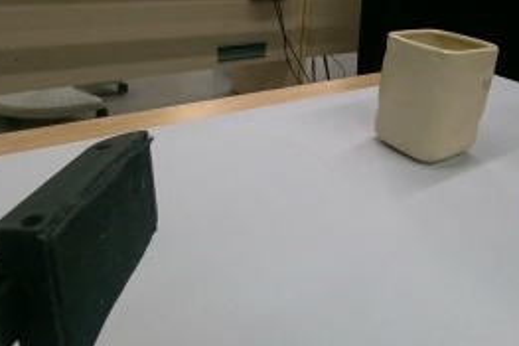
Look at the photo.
With the gripper at the image centre, which of its sides is more likely to bump the cup, left or right?

right

Splitting the photo down the middle, which half would be safe to throw away if the cup is needed, left or right?

left

